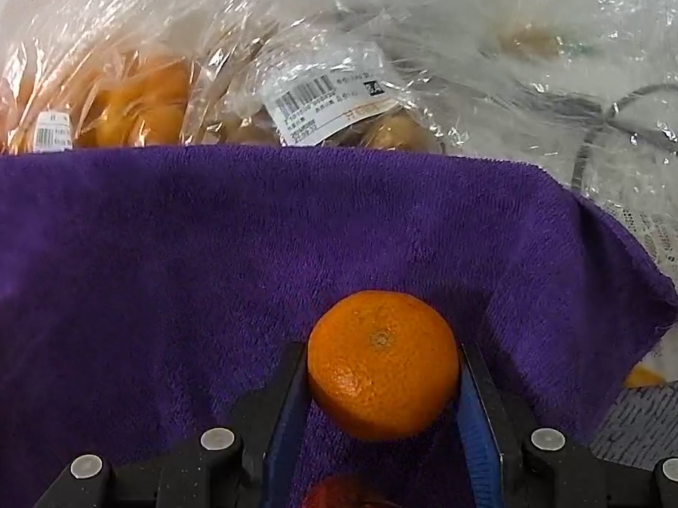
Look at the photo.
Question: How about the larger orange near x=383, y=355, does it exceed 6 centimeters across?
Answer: No

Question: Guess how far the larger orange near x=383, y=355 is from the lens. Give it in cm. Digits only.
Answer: 9.7

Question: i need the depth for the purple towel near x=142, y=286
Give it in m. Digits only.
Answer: 0.164

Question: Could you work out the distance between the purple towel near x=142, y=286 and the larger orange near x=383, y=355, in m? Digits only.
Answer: 0.119

